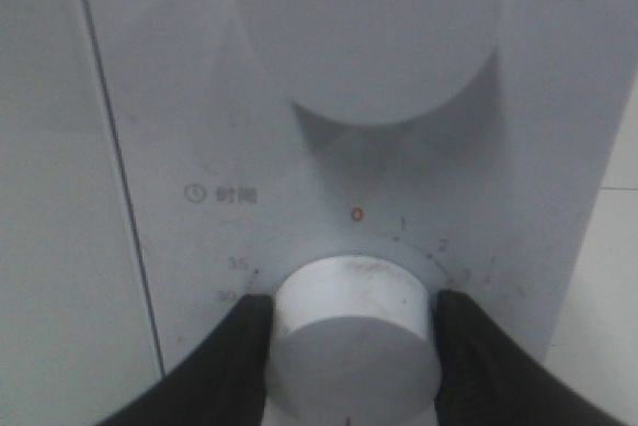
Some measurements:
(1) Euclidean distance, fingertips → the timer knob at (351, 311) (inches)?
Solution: Around 0.8 inches.
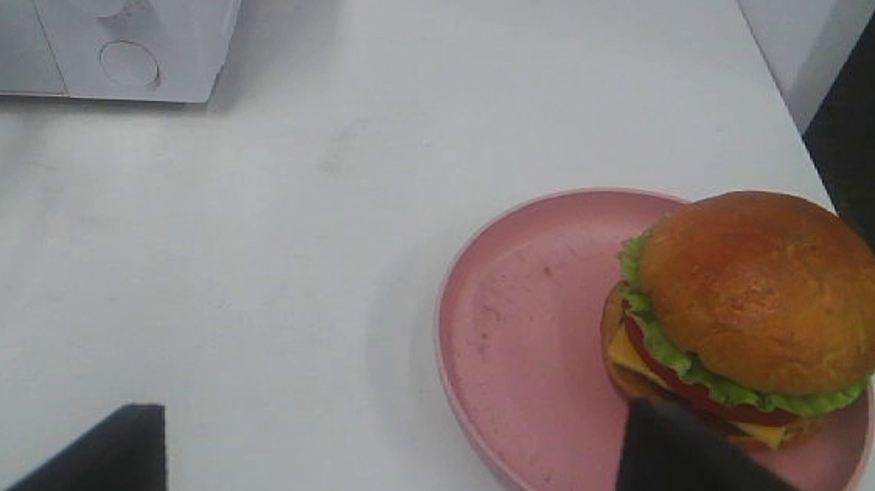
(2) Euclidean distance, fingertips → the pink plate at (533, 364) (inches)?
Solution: Around 11.3 inches.
